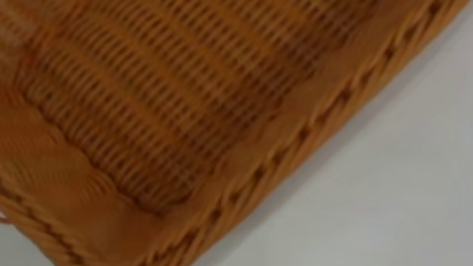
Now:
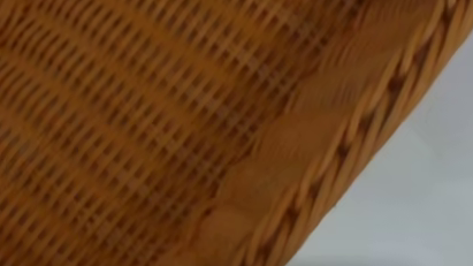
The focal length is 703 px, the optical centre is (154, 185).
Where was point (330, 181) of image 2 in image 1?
[376, 73]
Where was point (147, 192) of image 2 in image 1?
[225, 99]
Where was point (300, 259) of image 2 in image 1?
[342, 165]
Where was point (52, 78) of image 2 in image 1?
[158, 5]
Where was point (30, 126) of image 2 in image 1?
[136, 40]
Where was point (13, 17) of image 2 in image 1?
out of view
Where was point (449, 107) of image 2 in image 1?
out of view
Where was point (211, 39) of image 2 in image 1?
out of view
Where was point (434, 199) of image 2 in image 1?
[457, 128]
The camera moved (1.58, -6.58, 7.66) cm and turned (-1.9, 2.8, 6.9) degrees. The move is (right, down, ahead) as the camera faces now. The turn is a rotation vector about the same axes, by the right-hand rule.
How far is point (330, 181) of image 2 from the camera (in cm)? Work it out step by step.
Same point in image 1: (376, 73)
Lens distortion: small
Corrected for the turn = (376, 73) rotated by (1.9, -2.8, -6.9) degrees = (324, 27)
Disparity in y = 27 - 181 = -154 px
Pixels from centre = 27 - 185 = -158 px
Depth = (focal length * move down - pixels from centre * move ahead) / disparity = (703 * (-6.58) - (-158) * 7.66) / (-154) = (-4625.74 - (-1210.28)) / (-154) = -3415.46 / (-154) = 22.2 cm
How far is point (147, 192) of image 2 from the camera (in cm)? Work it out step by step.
Same point in image 1: (225, 99)
Lens distortion: small
Corrected for the turn = (225, 99) rotated by (1.9, -2.8, -6.9) degrees = (179, 70)
Disparity in y = 70 - 192 = -122 px
Pixels from centre = 70 - 185 = -115 px
Depth = (focal length * move down - pixels from centre * move ahead) / disparity = (703 * (-6.58) - (-115) * 7.66) / (-122) = (-4625.74 - (-880.9)) / (-122) = -3744.84 / (-122) = 30.7 cm
